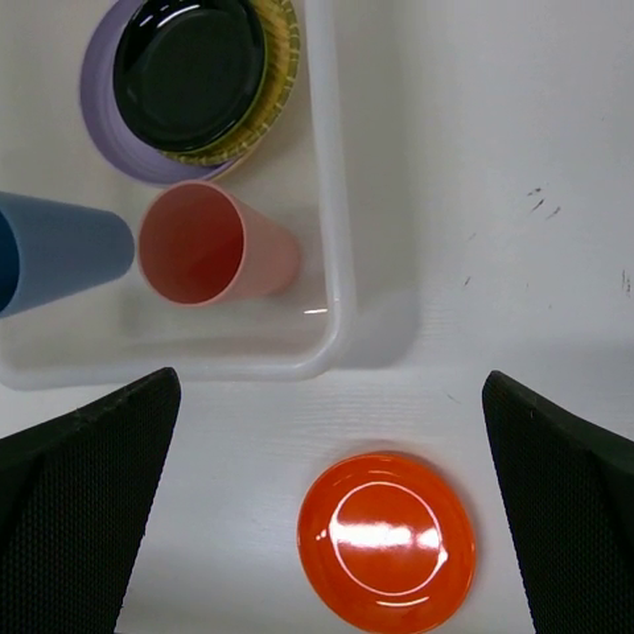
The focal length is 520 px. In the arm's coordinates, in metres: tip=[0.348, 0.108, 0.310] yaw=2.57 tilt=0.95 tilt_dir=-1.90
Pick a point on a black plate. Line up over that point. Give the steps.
Black plate: pixel (189, 58)
Going straight down, the gripper lands at: (455, 349)
Gap right in the picture ≈ -0.217 m
Gap up in the picture ≈ 0.247 m
Picture right, in the arm's axes = (cos(yaw), sin(yaw)) = (cos(2.57), sin(2.57)) = (-0.841, 0.541)
Picture up, in the arm's axes = (-sin(yaw), cos(yaw)) = (-0.541, -0.841)
Move = gap right * picture right + gap up * picture up = -0.217 * (-0.841, 0.541) + 0.247 * (-0.541, -0.841) = (0.049, -0.325) m
Target = tip + move = (0.348, 0.108) + (0.049, -0.325) = (0.397, -0.217) m
Length of the move = sqrt(0.049^2 + (-0.325)^2) = 0.329 m
Lined up before moving (within 0.02 m)? 0.329 >= 0.02, so no
